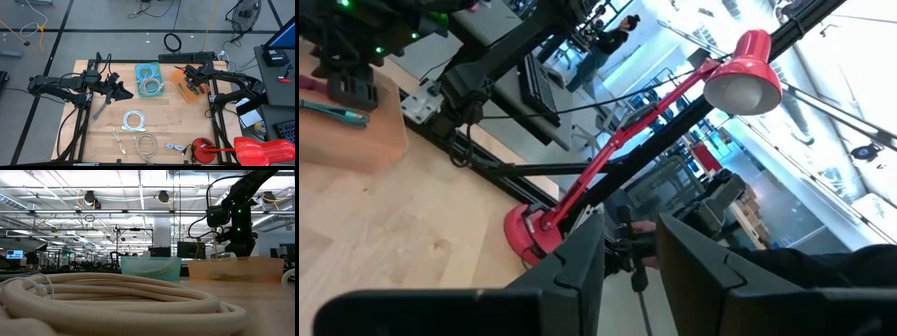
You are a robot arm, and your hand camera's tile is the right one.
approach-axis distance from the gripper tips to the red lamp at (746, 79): 39.2 cm
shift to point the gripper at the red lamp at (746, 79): 21.5 cm right / 3.0 cm up
